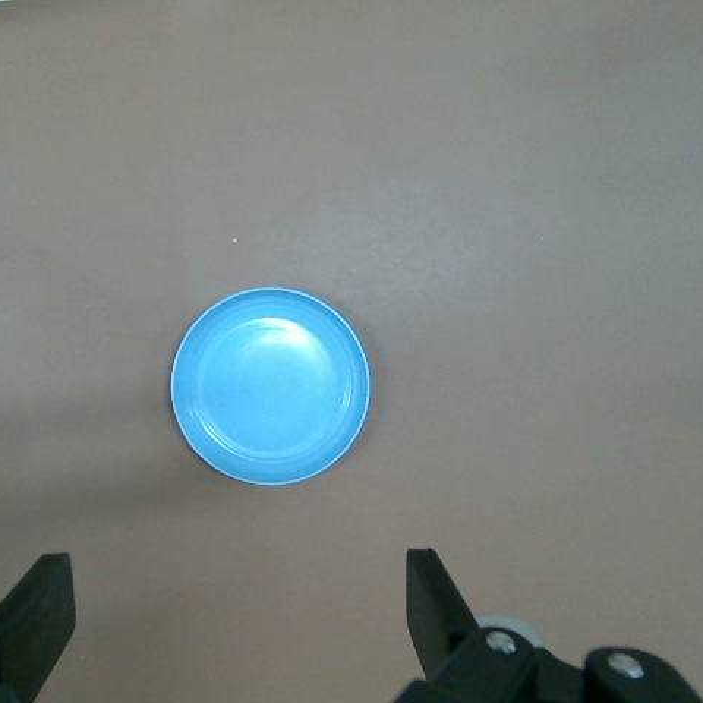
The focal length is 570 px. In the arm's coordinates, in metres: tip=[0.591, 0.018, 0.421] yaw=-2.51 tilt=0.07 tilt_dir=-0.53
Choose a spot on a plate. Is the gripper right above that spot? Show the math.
Plate: pixel (268, 381)
Spot straight below the gripper: (275, 391)
Gap right in the image ≈ -0.007 m
Gap up in the image ≈ 0.011 m
Image right, in the arm's axes = (cos(yaw), sin(yaw)) = (cos(-2.51), sin(-2.51)) = (-0.807, -0.590)
Image up, in the arm's axes = (-sin(yaw), cos(yaw)) = (0.590, -0.807)
Move = gap right * image right + gap up * image up = -0.007 * (-0.807, -0.590) + 0.011 * (0.590, -0.807) = (0.012, -0.005) m
Goal = tip + move = (0.591, 0.018) + (0.012, -0.005) = (0.603, 0.013) m
Distance to move = sqrt(0.012^2 + (-0.005)^2) = 0.013 m
Lined up (within 0.02 m)? 0.013 < 0.02, so yes
